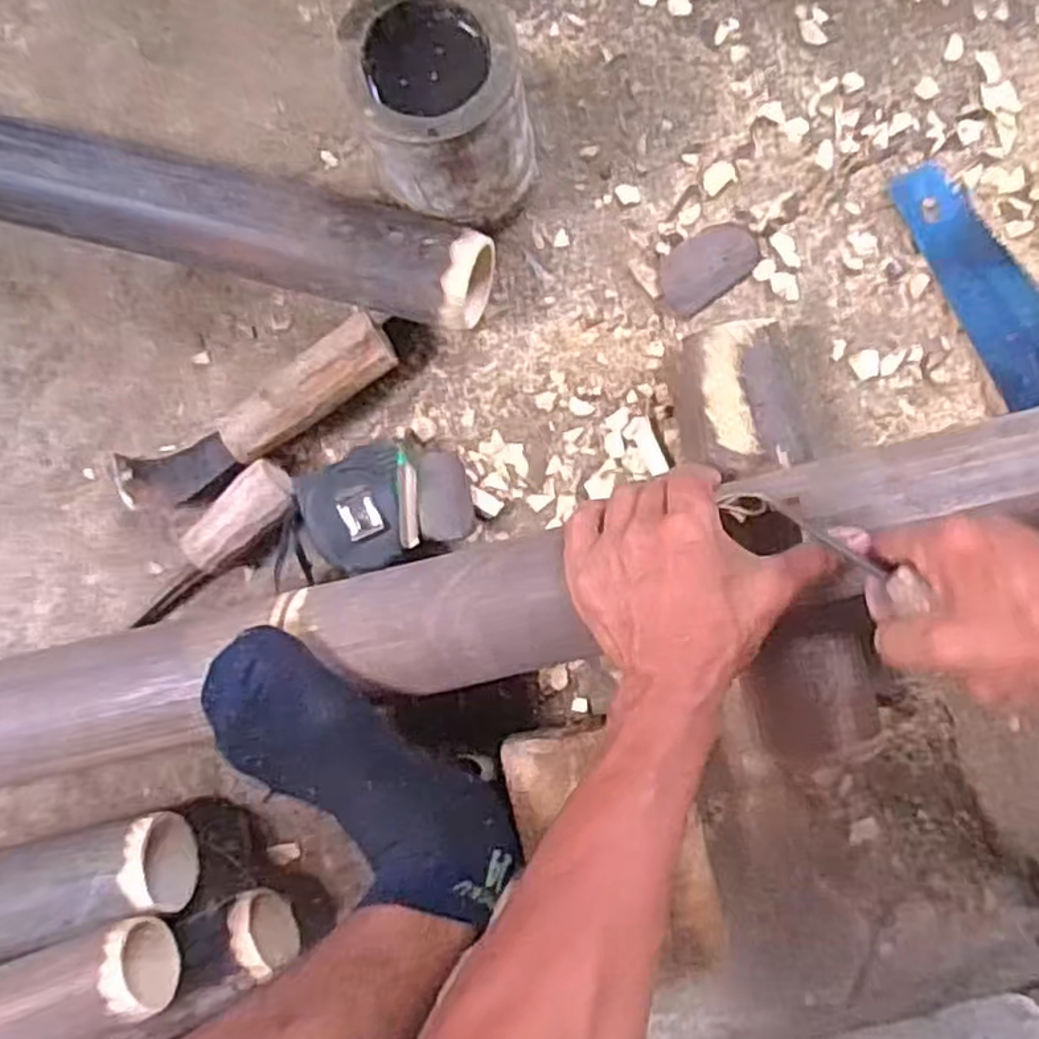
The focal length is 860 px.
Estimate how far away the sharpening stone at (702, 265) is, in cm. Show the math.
Edge pixels: (659, 299), (752, 233)
Physical size across the line of sight ~ 7.8 cm
Apparent size = sqrt((752 - 659)**2 + (299 - 233)**2) = 114 px
Distance = focal length * physical size / apparent size = 860 * 7.8 / 114 = 58.8 cm
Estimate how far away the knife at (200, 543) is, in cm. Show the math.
Edge pixels: (130, 627), (287, 471)
Physical size across the line of sight ~ 15.2 cm
Apparent size = sqrt((287 - 130)**2 + (627 - 471)**2) = 221 px
Distance = focal length * physical size / apparent size = 860 * 15.2 / 221 = 59.1 cm
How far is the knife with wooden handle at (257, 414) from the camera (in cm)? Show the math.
Edge pixels: (121, 500), (391, 339)
Physical size across the line of sight ~ 21.5 cm
Apparent size = sqrt((391 - 121)**2 + (500 - 339)**2) = 314 px
Distance = focal length * physical size / apparent size = 860 * 21.5 / 314 = 58.9 cm
